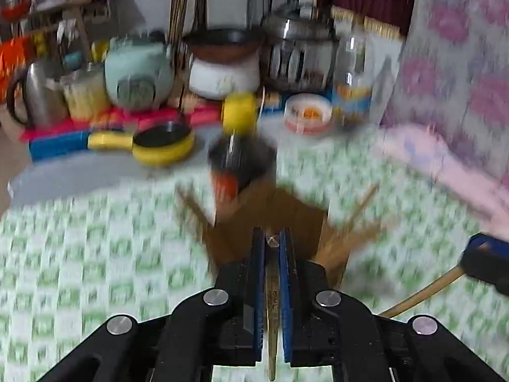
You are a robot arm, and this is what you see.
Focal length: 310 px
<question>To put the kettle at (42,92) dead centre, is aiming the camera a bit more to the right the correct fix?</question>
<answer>no</answer>
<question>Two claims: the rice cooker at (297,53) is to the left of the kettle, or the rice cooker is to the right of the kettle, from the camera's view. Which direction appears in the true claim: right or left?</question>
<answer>right</answer>
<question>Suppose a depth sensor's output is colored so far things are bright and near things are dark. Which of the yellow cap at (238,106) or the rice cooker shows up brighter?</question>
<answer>the rice cooker</answer>
